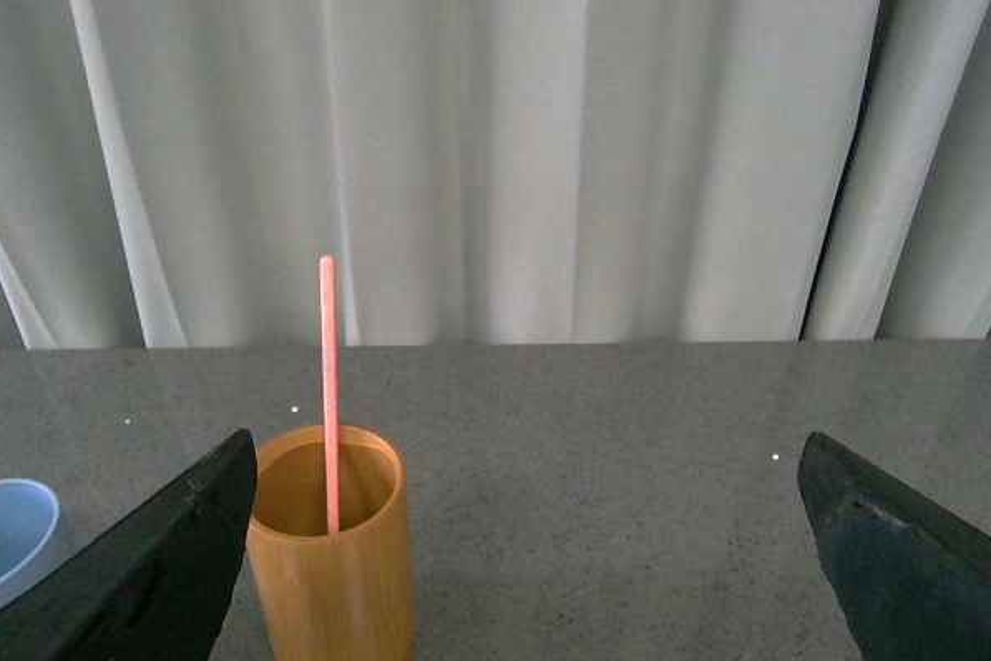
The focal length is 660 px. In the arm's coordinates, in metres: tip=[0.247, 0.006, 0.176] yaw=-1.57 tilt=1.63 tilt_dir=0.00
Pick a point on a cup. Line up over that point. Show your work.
Cup: pixel (336, 592)
Where the gripper would land: below the picture
Gap right in the picture ~ -0.070 m
Gap up in the picture ~ 0.128 m
Picture right, in the arm's axes = (cos(yaw), sin(yaw)) = (cos(-1.57), sin(-1.57)) = (0.001, -1.000)
Picture up, in the arm's axes = (-sin(yaw), cos(yaw)) = (1.000, 0.001)
Move = gap right * picture right + gap up * picture up = -0.070 * (0.001, -1.000) + 0.128 * (1.000, 0.001) = (0.128, 0.070) m
Target = tip + move = (0.247, 0.006) + (0.128, 0.070) = (0.375, 0.076) m
Length of the move = sqrt(0.128**2 + 0.070**2) = 0.146 m
Already lined up (within 0.02 m)? 0.146 >= 0.02, so no
